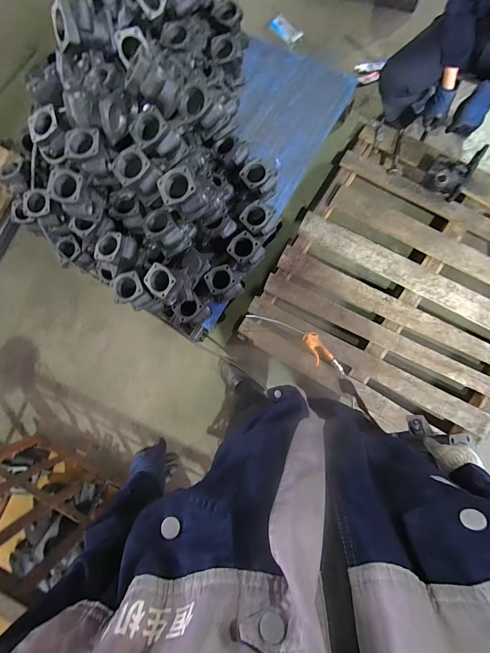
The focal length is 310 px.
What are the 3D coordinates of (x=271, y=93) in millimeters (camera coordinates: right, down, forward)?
(108, -961, 1293)

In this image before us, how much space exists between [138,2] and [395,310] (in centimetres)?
130.2

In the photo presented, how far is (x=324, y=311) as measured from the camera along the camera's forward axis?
124.1cm

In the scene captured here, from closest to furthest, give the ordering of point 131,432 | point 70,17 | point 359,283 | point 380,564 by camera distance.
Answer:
point 380,564
point 70,17
point 359,283
point 131,432

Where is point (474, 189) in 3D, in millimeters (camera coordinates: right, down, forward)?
(899, -538, 1231)

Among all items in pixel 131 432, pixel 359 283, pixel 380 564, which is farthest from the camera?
pixel 131 432

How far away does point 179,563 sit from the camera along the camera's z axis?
216 mm

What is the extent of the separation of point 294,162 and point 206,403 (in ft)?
3.520

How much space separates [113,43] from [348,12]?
1.171 m

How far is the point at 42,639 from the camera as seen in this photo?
7.70 inches

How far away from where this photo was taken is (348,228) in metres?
1.282

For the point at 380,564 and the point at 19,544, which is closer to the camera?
the point at 380,564

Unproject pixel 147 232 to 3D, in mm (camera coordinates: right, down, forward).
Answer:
(-317, -308, 1025)

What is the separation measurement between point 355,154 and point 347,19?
2.411 feet

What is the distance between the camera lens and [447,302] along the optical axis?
118.4cm

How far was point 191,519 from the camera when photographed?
0.233 meters

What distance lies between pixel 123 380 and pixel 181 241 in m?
0.746

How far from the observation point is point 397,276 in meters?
1.210

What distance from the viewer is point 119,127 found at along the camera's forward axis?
0.926 metres

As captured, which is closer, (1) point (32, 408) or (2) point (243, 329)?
(2) point (243, 329)

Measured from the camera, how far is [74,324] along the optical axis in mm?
1531

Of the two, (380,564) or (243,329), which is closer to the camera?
(380,564)

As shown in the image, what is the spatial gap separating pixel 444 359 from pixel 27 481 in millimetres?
1642
